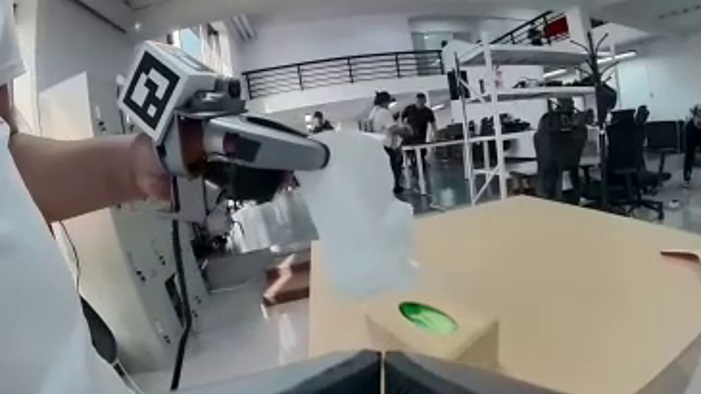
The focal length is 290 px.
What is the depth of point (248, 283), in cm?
266.5
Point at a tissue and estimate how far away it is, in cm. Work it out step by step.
Pixel: (365, 227)
Endpoints: (337, 131), (381, 291)
Span in pixels = sqrt((381 - 337)^2 + (291 - 131)^2) = 166 px
Physical span ≈ 14.8 cm
Depth = focal length * physical span / span in pixels = 290 * 14.8 / 166 = 25.9 cm
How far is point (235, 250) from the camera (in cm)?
282.3
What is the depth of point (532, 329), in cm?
44.1
